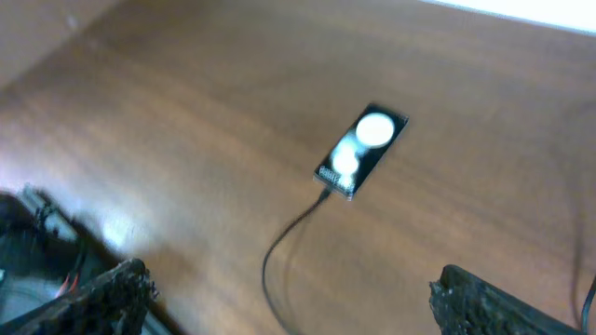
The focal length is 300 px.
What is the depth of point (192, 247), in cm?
43.4
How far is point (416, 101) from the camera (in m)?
0.496
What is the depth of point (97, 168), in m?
0.540
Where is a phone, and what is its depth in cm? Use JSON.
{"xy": [345, 168], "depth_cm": 45.1}
